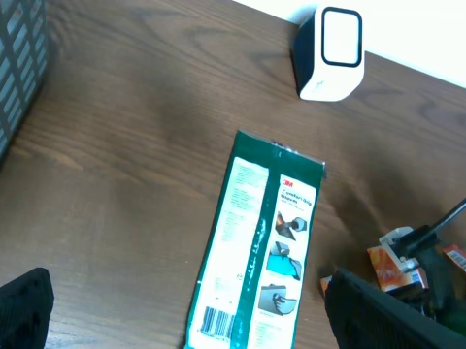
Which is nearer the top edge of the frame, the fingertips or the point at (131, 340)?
The fingertips
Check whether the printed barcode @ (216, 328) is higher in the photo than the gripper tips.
No
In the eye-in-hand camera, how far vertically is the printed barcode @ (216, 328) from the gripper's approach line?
24.5 cm down
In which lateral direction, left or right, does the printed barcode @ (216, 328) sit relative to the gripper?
Right
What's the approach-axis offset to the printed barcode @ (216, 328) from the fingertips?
17.7 cm
